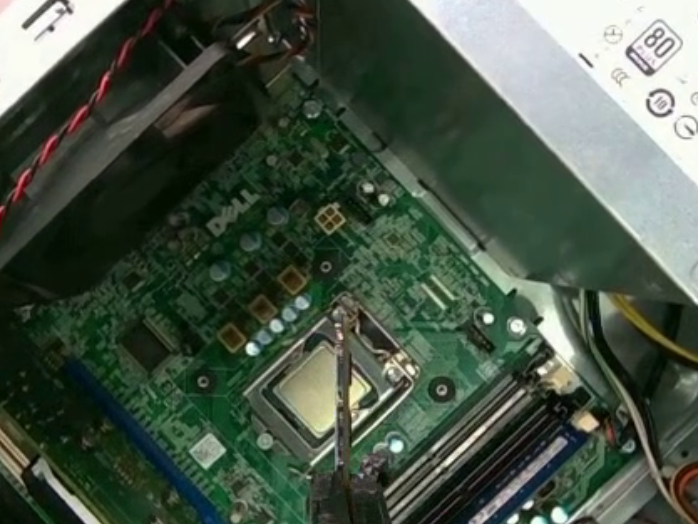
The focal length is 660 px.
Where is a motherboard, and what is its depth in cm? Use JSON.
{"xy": [169, 390], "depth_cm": 29.7}
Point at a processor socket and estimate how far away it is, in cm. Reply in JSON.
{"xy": [293, 395], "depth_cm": 29.0}
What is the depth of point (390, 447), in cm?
29.4
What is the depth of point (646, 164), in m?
0.154
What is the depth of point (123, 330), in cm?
29.7
